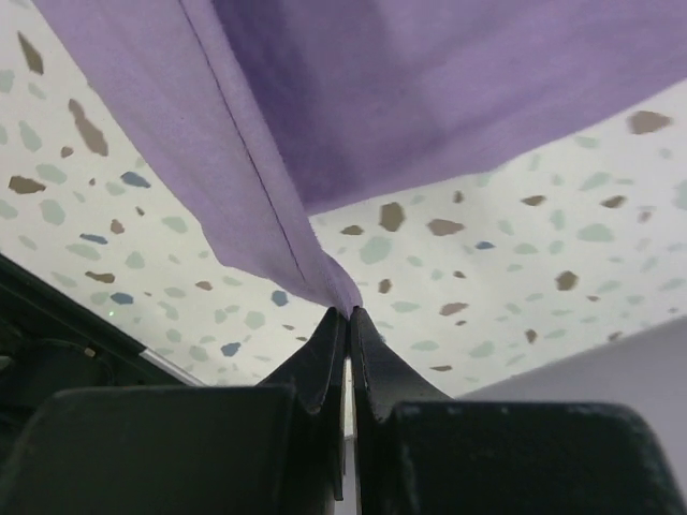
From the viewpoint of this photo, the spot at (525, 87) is 20.9 centimeters away.
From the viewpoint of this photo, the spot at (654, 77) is 20.6 centimeters away.
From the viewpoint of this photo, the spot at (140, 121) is 21.0 centimeters away.
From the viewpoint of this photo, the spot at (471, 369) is 35.9 centimeters away.
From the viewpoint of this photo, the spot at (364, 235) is 26.9 centimeters away.
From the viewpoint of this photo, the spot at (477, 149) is 22.9 centimeters away.
